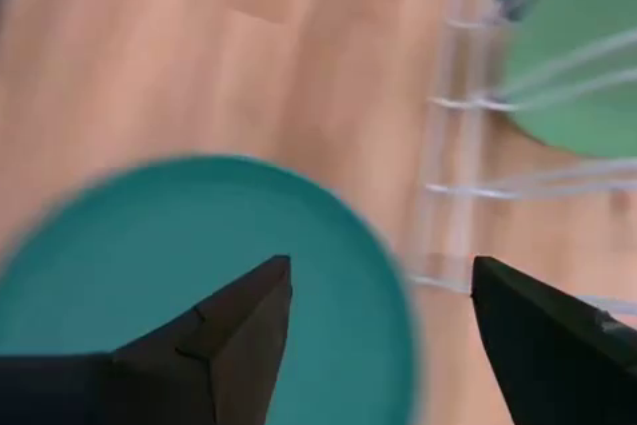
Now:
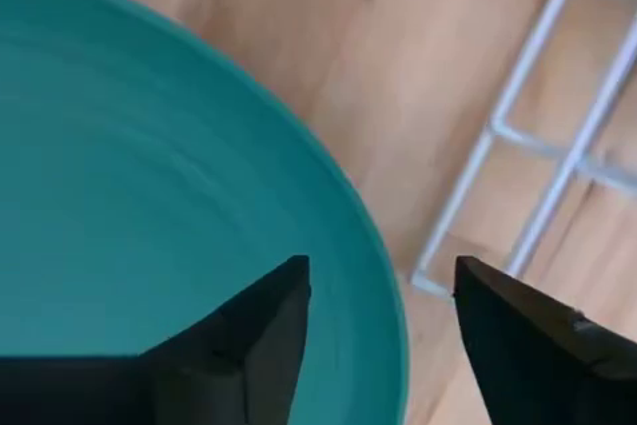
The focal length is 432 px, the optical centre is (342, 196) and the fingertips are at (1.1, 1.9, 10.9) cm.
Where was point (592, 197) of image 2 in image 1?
[499, 210]
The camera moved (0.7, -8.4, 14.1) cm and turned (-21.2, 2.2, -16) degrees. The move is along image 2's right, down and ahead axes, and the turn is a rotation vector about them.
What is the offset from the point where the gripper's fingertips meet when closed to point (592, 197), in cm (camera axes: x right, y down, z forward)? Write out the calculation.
Match in image 1: (499, 210)
Lens distortion: small
Corrected for the turn = (499, 210) rotated by (21.2, -2.2, 16) degrees = (499, 91)
Disparity in y = 91 − 197 = -106 px
Pixels from centre = 91 − 196 = -105 px
Depth = (focal length × move down − pixels from centre × move ahead) / disparity = (432 × (-8.4) − (-105) × 14.1) / (-106) = (-3628.8 − (-1480.5)) / (-106) = -2148.3 / (-106) = 20.3 cm
Right of the camera = (x − centre x) × depth / focal length = (592 − 342) × 20.3 / 432 = 11.7 cm
Down from the camera = (y − centre y) × depth / focal length = (197 − 196) × 20.3 / 432 = 0.0 cm
Offset = (right, down, depth) − fingertips = (11.7, 0.0, 20.3) − (1.1, 1.9, 10.9) = (10.6, -1.9, 9.4) cm
Between the fingers? no
